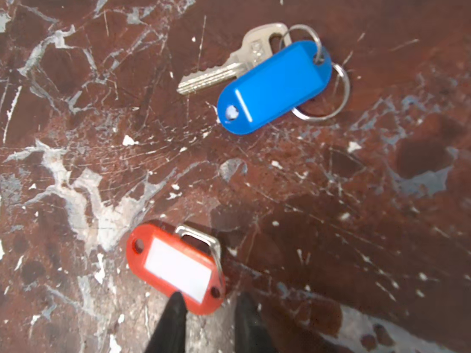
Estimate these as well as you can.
If the red-tagged key at pixel column 170, row 264 and the blue key at pixel column 286, row 80 traded places in a tray, with the red-tagged key at pixel column 170, row 264 moving to where the blue key at pixel column 286, row 80 is, which way in the image would the red-tagged key at pixel column 170, row 264 move, right or left?
right
After a horizontal mirror of the image, is the blue key at pixel column 286, row 80 found to the left or right of the red-tagged key at pixel column 170, row 264?
left
If a level laser beam moves upward across the image from its bottom, which of the red-tagged key at pixel column 170, row 264 or the blue key at pixel column 286, row 80 does it cross first?
the red-tagged key
